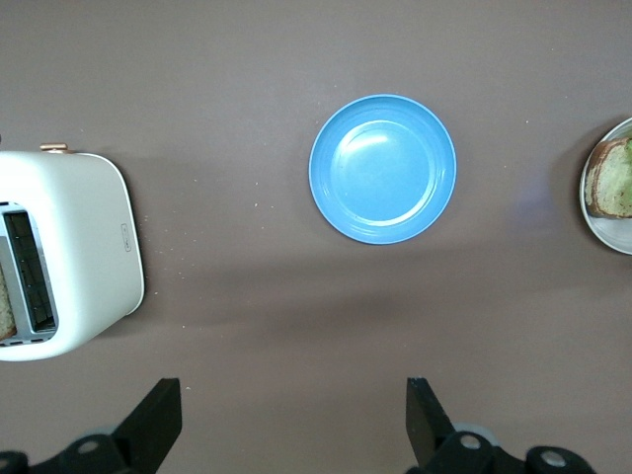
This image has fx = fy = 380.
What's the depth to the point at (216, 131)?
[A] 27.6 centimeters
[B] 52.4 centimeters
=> B
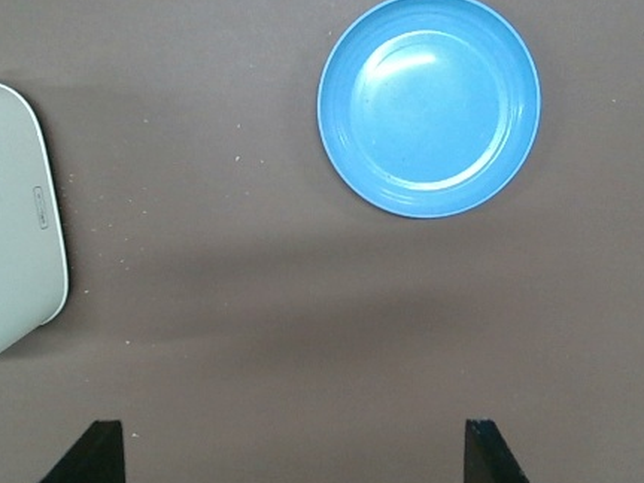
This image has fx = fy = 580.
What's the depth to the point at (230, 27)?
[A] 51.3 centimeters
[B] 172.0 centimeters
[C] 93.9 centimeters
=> A
